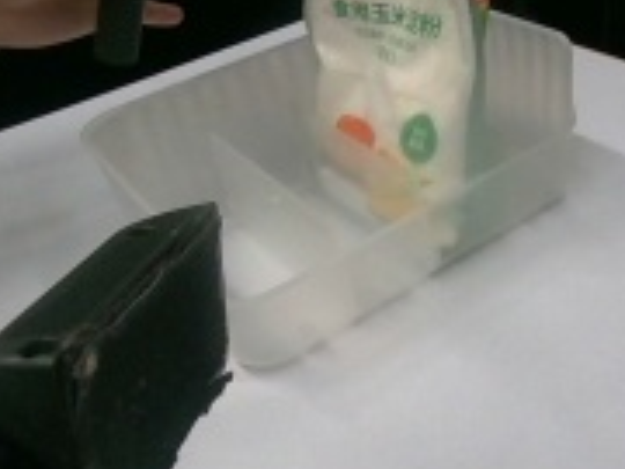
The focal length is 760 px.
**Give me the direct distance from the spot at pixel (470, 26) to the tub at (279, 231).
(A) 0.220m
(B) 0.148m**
(B) 0.148m

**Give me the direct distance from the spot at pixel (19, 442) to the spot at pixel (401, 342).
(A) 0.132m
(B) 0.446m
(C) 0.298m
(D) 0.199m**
(C) 0.298m

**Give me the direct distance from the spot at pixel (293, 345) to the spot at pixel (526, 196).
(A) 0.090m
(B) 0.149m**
(B) 0.149m

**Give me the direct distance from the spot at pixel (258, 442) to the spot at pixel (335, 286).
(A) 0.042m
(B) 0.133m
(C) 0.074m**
(C) 0.074m

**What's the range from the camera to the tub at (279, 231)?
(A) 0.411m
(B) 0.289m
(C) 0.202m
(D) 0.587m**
(A) 0.411m

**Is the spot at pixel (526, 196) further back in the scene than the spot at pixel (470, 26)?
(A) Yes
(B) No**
(A) Yes

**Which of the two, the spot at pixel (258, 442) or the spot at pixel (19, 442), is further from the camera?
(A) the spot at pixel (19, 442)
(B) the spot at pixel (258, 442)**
(B) the spot at pixel (258, 442)

